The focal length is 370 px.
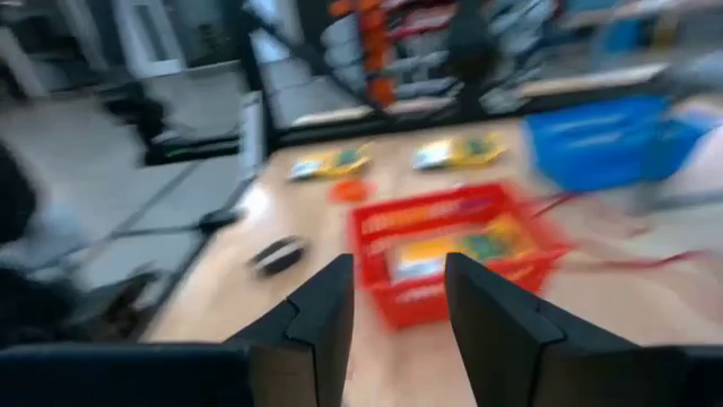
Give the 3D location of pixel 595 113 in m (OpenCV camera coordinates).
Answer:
(0.296, -0.116, 0.461)

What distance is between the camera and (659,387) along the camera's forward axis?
0.038 metres

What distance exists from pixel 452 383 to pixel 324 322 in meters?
0.211

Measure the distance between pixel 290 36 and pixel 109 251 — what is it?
6.477ft

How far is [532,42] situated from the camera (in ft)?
6.512

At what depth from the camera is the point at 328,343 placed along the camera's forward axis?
0.066m

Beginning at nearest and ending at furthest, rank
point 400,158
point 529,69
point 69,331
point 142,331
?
1. point 69,331
2. point 142,331
3. point 400,158
4. point 529,69

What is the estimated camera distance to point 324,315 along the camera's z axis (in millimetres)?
67

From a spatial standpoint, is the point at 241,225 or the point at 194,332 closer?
the point at 194,332

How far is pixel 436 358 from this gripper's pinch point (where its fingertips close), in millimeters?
179

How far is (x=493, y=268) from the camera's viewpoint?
0.254 meters

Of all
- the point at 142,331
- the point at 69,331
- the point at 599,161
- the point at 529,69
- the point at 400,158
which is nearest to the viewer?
the point at 69,331

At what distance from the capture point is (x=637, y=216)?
1.154 ft

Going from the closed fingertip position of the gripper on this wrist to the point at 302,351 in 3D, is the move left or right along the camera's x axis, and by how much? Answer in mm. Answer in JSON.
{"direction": "left", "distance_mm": 19}

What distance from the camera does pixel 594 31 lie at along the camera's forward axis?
214.0 cm

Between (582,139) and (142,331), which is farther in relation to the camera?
(582,139)

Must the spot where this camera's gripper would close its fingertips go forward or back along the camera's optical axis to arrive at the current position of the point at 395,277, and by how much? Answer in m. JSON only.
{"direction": "forward", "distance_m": 0.210}

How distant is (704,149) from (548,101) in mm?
231

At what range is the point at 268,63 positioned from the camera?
0.614 metres

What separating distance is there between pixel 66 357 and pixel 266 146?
2.137 ft

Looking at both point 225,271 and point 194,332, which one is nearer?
point 194,332

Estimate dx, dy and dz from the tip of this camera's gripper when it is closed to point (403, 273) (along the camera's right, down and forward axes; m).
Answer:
(0.024, 0.040, 0.205)

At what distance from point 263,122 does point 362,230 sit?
1.236ft

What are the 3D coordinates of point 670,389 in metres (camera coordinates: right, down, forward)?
(0.031, 0.019, 0.036)

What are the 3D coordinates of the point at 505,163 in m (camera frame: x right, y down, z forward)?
(0.192, -0.056, 0.492)

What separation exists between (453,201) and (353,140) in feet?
1.113

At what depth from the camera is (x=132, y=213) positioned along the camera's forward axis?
2.271 m
